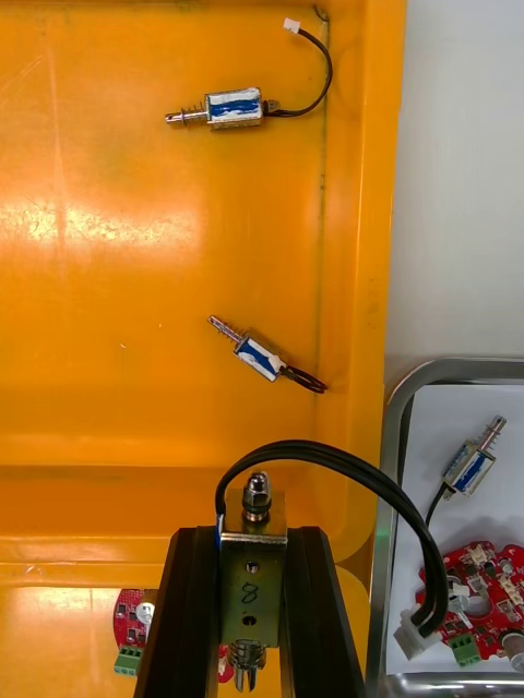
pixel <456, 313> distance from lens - 26 centimetres
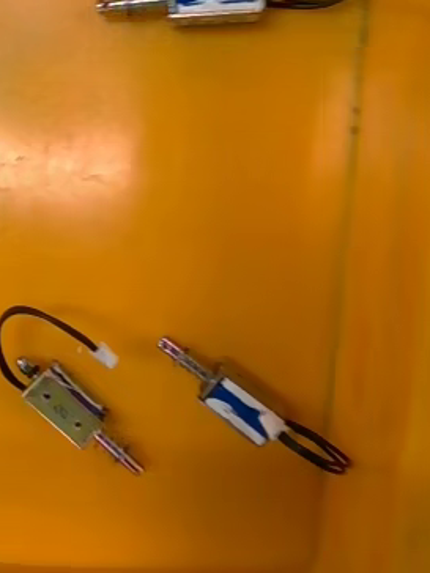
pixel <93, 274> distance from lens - 22 centimetres
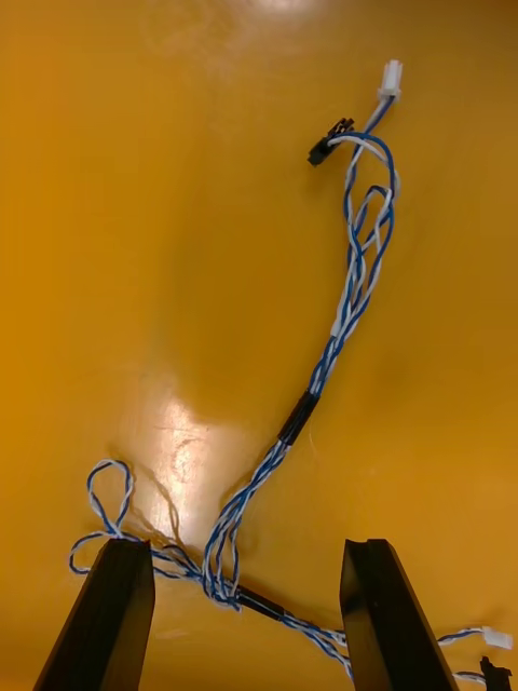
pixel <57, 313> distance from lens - 14 centimetres
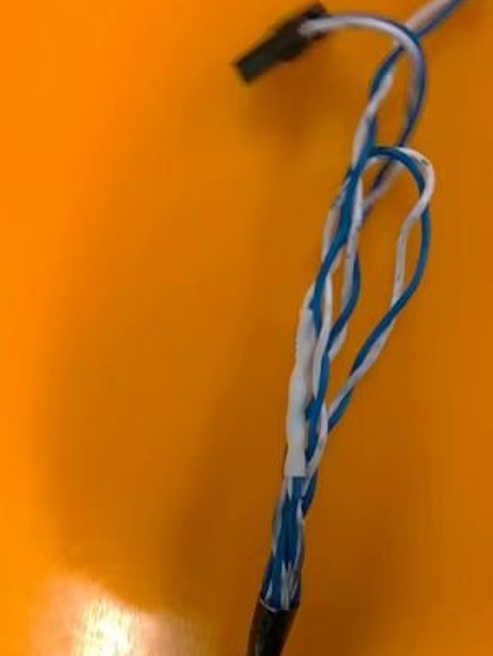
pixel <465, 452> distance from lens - 10 centimetres
